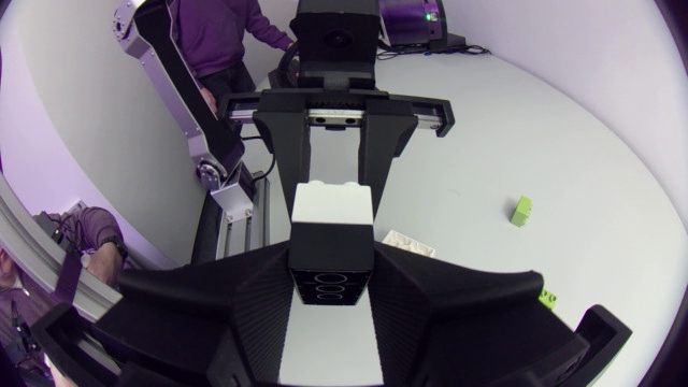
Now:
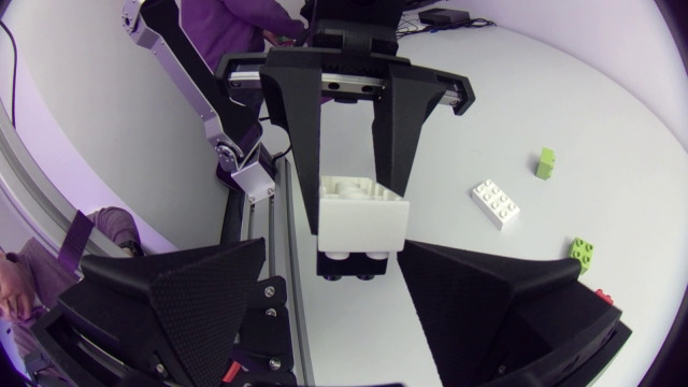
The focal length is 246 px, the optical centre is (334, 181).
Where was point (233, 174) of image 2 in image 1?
[213, 192]
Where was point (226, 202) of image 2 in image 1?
[203, 203]
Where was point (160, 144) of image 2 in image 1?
[144, 139]
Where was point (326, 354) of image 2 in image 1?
[294, 375]
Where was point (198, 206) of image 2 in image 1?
[176, 205]
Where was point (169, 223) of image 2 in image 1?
[146, 219]
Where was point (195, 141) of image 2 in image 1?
[178, 138]
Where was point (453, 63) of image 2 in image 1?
[442, 92]
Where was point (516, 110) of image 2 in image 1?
[500, 149]
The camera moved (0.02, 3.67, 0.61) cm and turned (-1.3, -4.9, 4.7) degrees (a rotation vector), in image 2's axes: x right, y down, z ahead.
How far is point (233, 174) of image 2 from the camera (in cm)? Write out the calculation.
Match in image 1: (213, 192)
Lens distortion: too large to triangulate
Depth by eye ≈ 38.5 cm
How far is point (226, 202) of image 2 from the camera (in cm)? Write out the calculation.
Match in image 1: (203, 203)
Lens distortion: too large to triangulate
Depth by eye ≈ 171.7 cm
